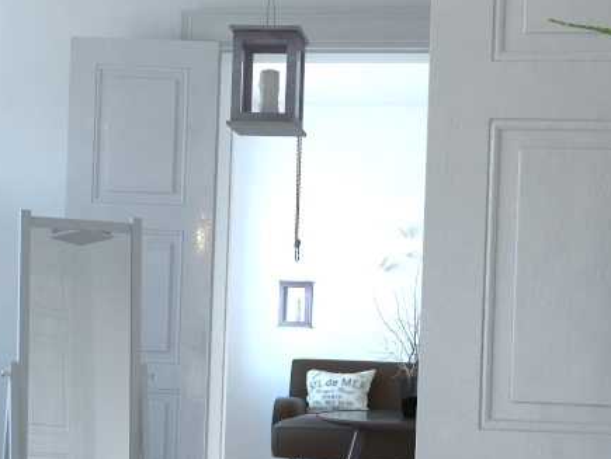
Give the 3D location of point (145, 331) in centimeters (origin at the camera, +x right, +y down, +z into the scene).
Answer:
(-72, 46, 564)

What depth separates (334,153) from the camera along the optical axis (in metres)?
9.75

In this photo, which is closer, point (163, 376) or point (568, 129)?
point (568, 129)

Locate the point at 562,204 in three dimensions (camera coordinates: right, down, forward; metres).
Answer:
(0.50, -0.05, 2.40)

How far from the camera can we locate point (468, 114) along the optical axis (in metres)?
2.45

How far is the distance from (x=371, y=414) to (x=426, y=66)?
7.67 ft

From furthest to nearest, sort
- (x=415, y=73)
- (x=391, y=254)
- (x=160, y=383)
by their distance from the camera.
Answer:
(x=391, y=254)
(x=415, y=73)
(x=160, y=383)

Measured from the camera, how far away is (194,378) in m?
5.62

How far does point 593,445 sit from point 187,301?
11.4 ft

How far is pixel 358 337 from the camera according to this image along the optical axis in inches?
378

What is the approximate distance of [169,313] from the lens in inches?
223

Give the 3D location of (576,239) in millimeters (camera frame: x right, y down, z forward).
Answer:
(523, 19, 2386)

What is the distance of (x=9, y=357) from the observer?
5.90 metres

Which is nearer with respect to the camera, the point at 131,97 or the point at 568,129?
the point at 568,129

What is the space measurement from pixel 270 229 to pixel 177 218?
413 cm

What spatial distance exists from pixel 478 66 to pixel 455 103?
8 centimetres

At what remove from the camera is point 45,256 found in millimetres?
4973

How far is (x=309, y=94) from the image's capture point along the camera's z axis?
9.42 metres

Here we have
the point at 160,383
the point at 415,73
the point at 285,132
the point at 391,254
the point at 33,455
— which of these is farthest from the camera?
the point at 391,254

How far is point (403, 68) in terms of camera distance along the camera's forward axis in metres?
8.34

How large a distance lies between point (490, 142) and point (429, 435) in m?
0.59

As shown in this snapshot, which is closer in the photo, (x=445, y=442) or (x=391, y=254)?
(x=445, y=442)

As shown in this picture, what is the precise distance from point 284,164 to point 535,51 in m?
7.41
